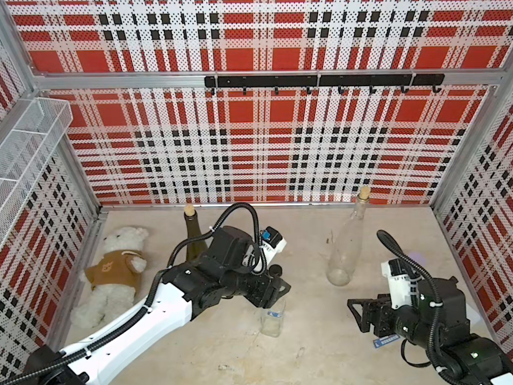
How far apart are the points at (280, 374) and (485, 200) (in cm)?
75.5
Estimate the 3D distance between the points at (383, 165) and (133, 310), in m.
0.956
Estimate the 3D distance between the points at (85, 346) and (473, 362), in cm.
52.8
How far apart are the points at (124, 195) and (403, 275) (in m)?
0.958
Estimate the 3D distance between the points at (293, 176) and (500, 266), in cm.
64.8
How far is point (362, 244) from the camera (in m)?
0.924
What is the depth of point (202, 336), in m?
0.947
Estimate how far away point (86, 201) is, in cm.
120.2
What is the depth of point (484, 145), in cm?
102.6
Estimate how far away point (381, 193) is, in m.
1.262
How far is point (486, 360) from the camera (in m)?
0.518
